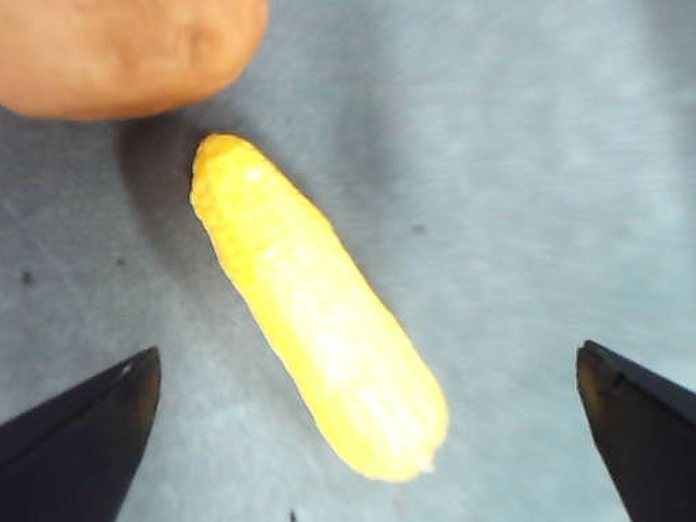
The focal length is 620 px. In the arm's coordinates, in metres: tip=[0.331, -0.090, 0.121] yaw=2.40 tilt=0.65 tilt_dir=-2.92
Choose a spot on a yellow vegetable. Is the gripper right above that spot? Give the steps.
Yellow vegetable: pixel (313, 301)
Spot straight below the gripper: (273, 357)
Error right in the picture ≈ 0.010 m
Error up in the picture ≈ 0.017 m
Picture right, in the arm's axes = (cos(yaw), sin(yaw)) = (cos(2.40), sin(2.40)) = (-0.737, 0.675)
Picture up, in the arm's axes = (-sin(yaw), cos(yaw)) = (-0.675, -0.737)
Move = error right · picture right + error up · picture up = 0.010 · (-0.737, 0.675) + 0.017 · (-0.675, -0.737) = (-0.019, -0.006) m
Target = tip + move = (0.331, -0.090) + (-0.019, -0.006) = (0.312, -0.096) m
Length of the move = √((-0.019)² + (-0.006)²) = 0.01992 m
Lined up (within 0.02 m)? 0.01992 < 0.02, so yes
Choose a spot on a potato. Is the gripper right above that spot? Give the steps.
Potato: pixel (101, 15)
Spot straight below the gripper: (273, 357)
Error right in the picture ≈ -0.058 m
Error up in the picture ≈ 0.095 m
Picture right, in the arm's axes = (cos(yaw), sin(yaw)) = (cos(2.40), sin(2.40)) = (-0.737, 0.675)
Picture up, in the arm's axes = (-sin(yaw), cos(yaw)) = (-0.675, -0.737)
Move = error right · picture right + error up · picture up = -0.058 · (-0.737, 0.675) + 0.095 · (-0.675, -0.737) = (-0.021, -0.109) m
Target = tip + move = (0.331, -0.090) + (-0.021, -0.109) = (0.310, -0.199) m
Length of the move = √((-0.021)² + (-0.109)²) = 0.111 m
Lined up (within 0.02 m)? 0.111 ≥ 0.02, so no
